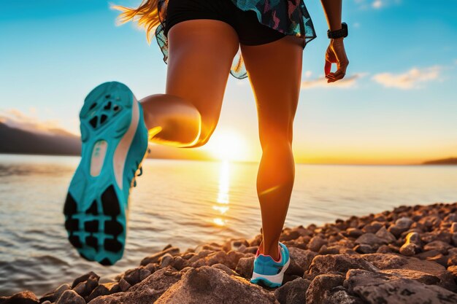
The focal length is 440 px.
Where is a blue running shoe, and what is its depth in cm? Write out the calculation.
Location: (106, 172)
Edges: (93, 259), (117, 83)
Apparent size = sqrt((117 - 93)^2 + (259 - 83)^2) = 178 px
Physical size: about 26.0 cm
Distance = focal length * physical size / apparent size = 440 * 26.0 / 178 = 64.3 cm
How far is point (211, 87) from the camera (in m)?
0.824
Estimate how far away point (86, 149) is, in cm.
65.8
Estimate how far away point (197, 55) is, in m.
0.824
